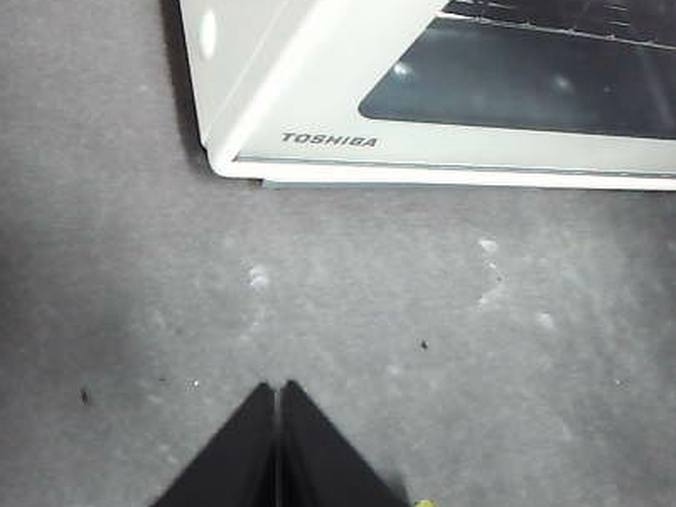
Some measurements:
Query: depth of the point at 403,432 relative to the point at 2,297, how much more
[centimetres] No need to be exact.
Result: 5 cm
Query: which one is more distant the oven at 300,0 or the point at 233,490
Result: the oven at 300,0
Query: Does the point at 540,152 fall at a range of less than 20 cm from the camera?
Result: no
